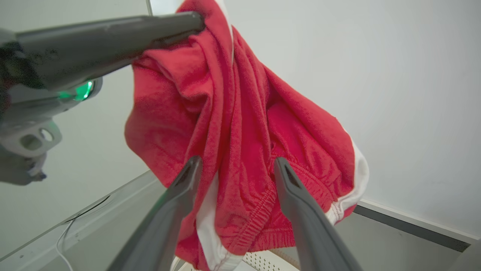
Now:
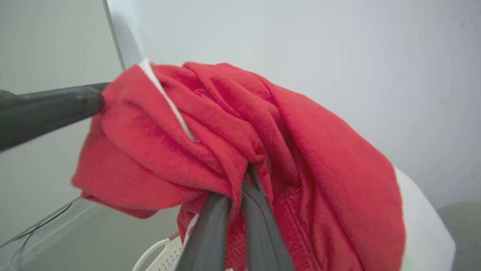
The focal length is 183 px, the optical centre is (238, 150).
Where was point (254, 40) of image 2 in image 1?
[295, 35]
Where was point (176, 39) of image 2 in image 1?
hidden
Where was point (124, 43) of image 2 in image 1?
hidden
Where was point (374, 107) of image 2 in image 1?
[430, 106]
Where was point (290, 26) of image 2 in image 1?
[337, 19]
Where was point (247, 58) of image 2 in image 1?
[287, 54]
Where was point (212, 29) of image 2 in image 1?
[251, 25]
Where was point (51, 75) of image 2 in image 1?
hidden
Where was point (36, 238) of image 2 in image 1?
[80, 226]
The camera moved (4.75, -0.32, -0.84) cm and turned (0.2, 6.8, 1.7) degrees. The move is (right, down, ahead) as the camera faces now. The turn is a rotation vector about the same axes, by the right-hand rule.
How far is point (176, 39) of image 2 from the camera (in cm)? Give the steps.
Same point in image 1: hidden, so can't triangulate
Estimated depth ≈ 72.4 cm
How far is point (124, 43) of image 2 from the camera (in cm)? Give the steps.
Same point in image 1: hidden, so can't triangulate
Estimated depth ≈ 80.1 cm
